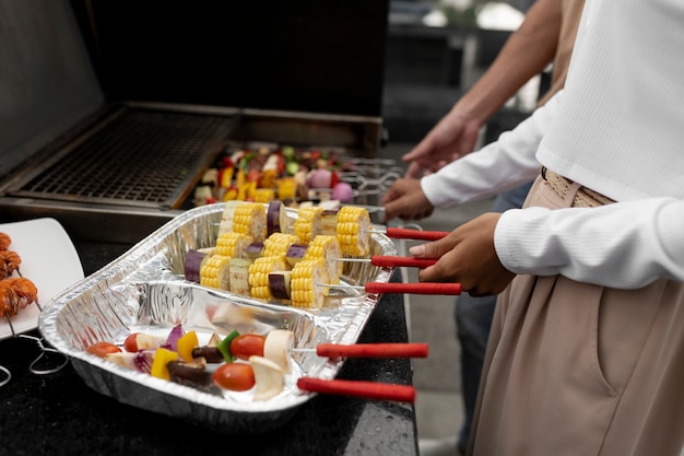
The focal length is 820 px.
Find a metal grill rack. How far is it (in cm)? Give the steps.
Location: (132, 160)
Edges: (10, 193), (228, 131)
Span in pixels = sqrt((228 - 10)^2 + (193 - 131)^2) = 227 px
True span: about 38.4 cm
Distance from the camera = focal length * true span / span in pixels = 820 * 38.4 / 227 = 138.7 cm
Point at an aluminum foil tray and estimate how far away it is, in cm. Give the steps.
Location: (202, 312)
Edges: (38, 322), (363, 325)
Span in pixels = sqrt((363 - 38)^2 + (325 - 322)^2) = 325 px
True span: about 37.7 cm
Distance from the camera = focal length * true span / span in pixels = 820 * 37.7 / 325 = 95.1 cm
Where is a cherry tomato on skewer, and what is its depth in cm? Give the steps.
Location: (234, 376)
Edges: (212, 375), (254, 377)
Span in pixels = sqrt((254 - 212)^2 + (377 - 375)^2) = 42 px
True span: about 4.3 cm
Distance from the camera = focal length * true span / span in pixels = 820 * 4.3 / 42 = 84.0 cm
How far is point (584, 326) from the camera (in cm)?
92.1
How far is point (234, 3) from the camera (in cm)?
155.7
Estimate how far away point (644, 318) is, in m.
0.90
